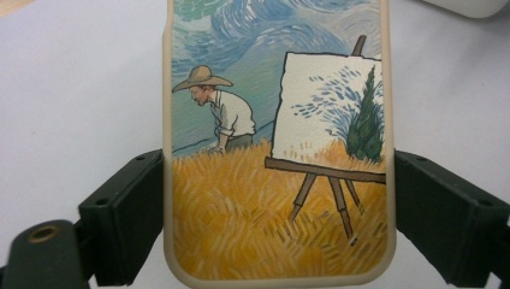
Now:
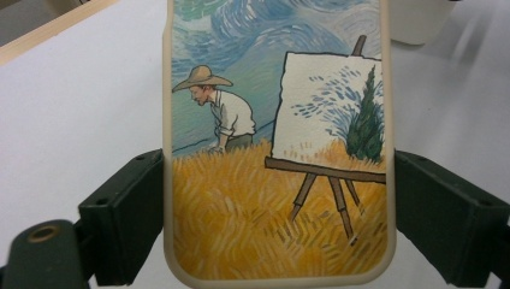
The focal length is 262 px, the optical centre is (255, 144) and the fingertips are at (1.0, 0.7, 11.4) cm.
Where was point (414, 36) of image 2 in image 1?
[474, 9]
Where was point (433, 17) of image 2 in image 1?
out of view
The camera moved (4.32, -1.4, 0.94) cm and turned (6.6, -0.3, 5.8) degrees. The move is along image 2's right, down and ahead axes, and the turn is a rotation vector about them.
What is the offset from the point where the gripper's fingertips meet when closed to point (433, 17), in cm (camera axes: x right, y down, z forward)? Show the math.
Same point in image 1: out of view, so can't triangulate
Depth by eye ~ 21.7 cm
Right of the camera ~ 15.0 cm
Down from the camera ~ -10.7 cm
From the fingertips = (right, down, depth) - fingertips = (15.0, -10.7, 21.7) - (1.0, 0.7, 11.4) = (14.0, -11.4, 10.3) cm
Is that point where the fingertips would close? no
